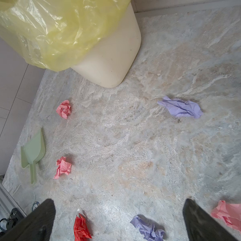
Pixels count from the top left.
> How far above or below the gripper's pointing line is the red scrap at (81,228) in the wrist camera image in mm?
283 down
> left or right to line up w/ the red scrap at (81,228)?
left
